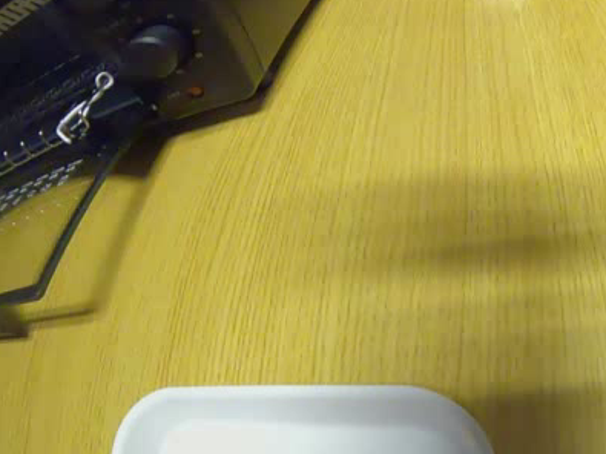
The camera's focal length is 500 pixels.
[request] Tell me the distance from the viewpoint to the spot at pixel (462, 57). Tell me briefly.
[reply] 27.7 cm, roughly.
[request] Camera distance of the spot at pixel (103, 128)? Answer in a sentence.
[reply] I'd say 29.3 cm.
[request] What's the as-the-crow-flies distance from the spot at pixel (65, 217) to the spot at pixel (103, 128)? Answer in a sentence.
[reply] The distance is about 7.9 cm.
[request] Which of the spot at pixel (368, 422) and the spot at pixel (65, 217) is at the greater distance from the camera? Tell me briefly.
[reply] The spot at pixel (65, 217).
